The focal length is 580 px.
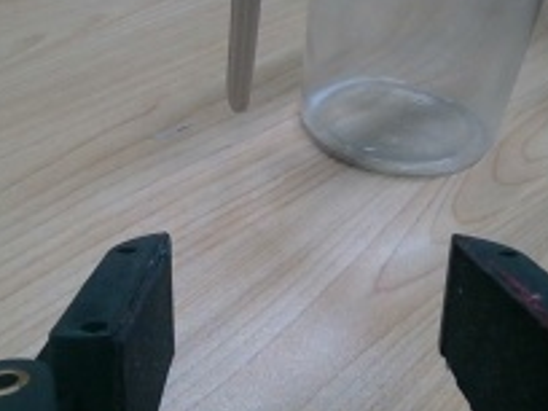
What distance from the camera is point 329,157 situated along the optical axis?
227mm

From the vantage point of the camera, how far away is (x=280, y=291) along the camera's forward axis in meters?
0.173

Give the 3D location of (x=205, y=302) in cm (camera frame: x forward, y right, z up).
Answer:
(16.7, -2.0, -2.8)

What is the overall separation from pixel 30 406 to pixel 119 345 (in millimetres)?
12

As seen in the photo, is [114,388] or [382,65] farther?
[382,65]

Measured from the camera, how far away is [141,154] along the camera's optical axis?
0.728 ft

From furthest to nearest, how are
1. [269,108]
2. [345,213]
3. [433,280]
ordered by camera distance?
[269,108]
[345,213]
[433,280]

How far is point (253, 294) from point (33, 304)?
2.52 inches

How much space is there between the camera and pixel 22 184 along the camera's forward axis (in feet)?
0.673

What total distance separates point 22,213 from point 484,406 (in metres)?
0.161

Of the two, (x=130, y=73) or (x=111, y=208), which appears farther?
(x=130, y=73)

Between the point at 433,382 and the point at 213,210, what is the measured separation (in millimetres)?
91

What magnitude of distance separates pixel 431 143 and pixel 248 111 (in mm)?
79

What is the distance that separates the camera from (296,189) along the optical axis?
0.210 meters

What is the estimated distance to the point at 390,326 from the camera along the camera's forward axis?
16.4cm

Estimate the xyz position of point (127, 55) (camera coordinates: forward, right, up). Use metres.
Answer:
(0.284, -0.071, 0.072)

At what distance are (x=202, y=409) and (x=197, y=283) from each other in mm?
42

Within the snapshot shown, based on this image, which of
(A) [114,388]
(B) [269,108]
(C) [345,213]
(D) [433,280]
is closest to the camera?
(A) [114,388]

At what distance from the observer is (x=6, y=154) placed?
0.715 feet

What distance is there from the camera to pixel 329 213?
0.200m

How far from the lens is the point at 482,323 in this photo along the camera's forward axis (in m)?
0.087

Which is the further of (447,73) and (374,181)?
(374,181)

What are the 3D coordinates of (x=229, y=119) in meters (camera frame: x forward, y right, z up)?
(0.243, -0.019, 0.035)
